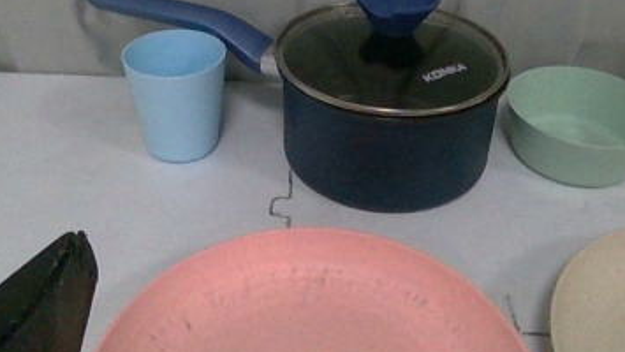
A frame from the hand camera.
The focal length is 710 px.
Prompt: Sweeping your eyes across from the left edge, would the blue cup be seen before or after the midpoint? Answer in JSON.
Response: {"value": "before"}

Prompt: Which way, right or left, is the correct direction to pan the camera to centre the blue cup? Answer in JSON.
Response: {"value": "left"}

